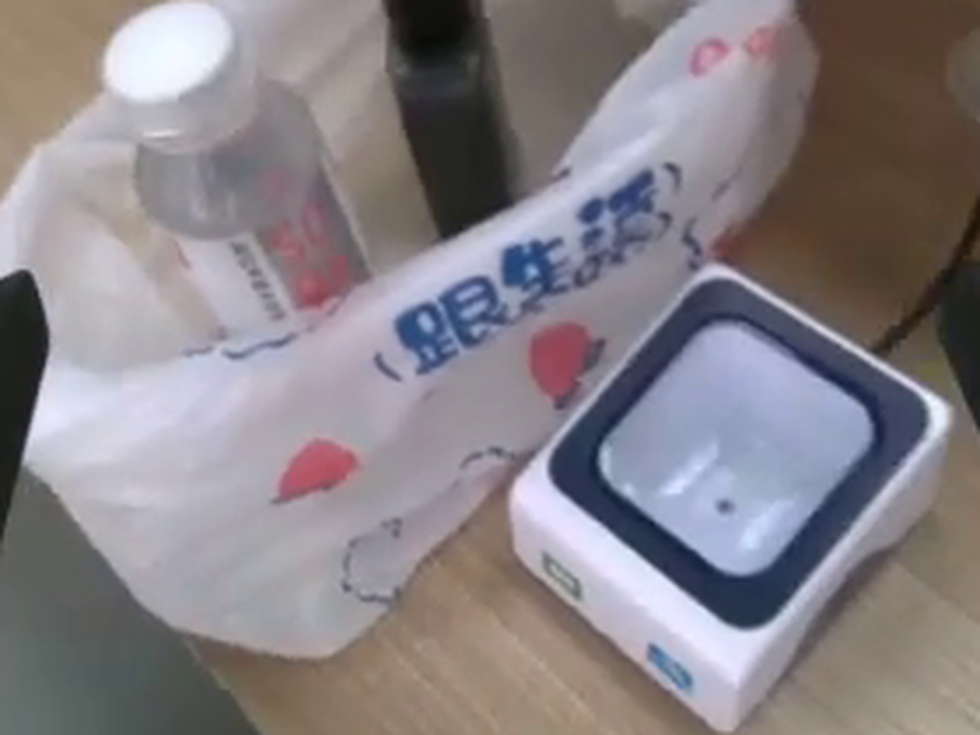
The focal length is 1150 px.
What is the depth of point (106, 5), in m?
0.632
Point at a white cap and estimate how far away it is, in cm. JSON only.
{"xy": [180, 57], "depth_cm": 29.7}
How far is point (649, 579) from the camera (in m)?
0.340
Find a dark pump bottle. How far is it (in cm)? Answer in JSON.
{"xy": [446, 71], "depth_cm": 41.1}
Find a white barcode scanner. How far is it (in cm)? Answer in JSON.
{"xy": [733, 481], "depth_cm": 34.5}
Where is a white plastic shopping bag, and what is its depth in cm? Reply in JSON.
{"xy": [330, 495], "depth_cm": 36.6}
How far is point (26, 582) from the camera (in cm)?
129.5
